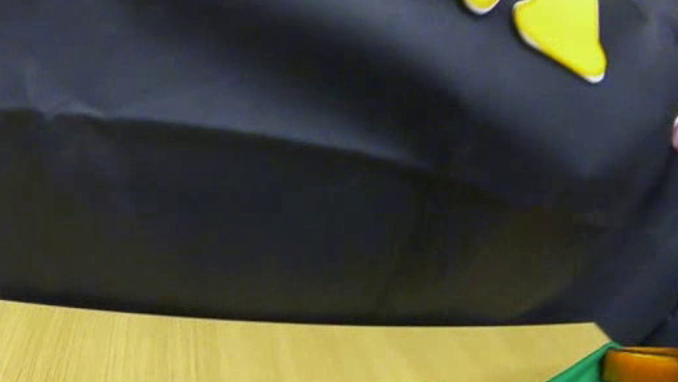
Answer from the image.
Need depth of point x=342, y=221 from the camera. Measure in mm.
325 mm
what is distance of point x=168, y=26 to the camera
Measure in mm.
229 mm
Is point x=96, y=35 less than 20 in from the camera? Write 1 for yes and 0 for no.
1
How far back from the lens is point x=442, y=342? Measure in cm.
39.1 cm
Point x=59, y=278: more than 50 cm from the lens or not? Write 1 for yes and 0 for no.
0
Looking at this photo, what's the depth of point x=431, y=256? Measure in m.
0.378 m
